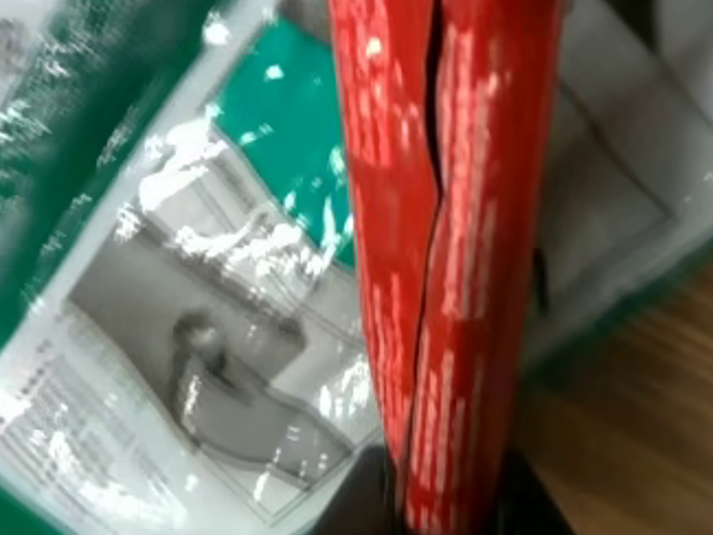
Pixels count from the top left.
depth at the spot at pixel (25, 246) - 131mm
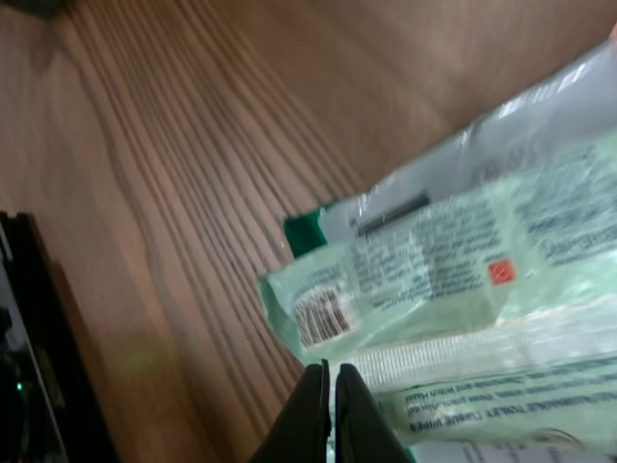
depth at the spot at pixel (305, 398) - 75mm
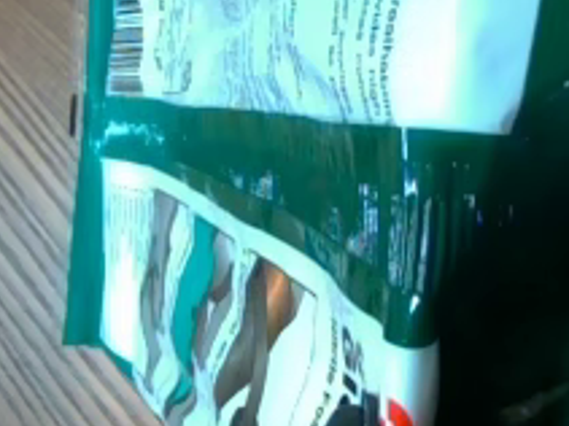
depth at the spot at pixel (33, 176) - 334mm
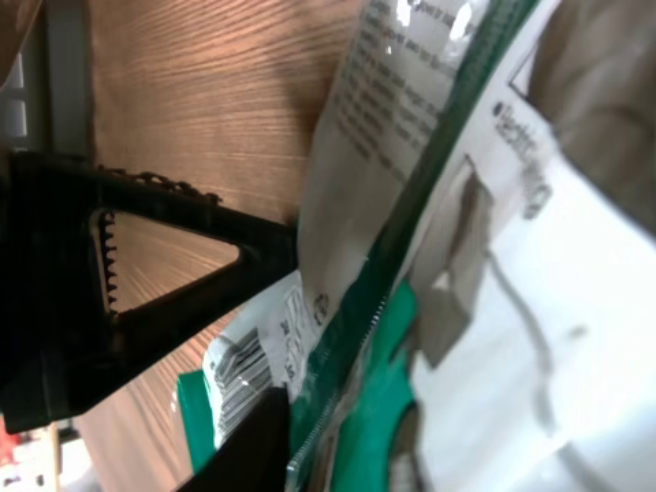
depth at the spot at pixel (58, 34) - 356mm
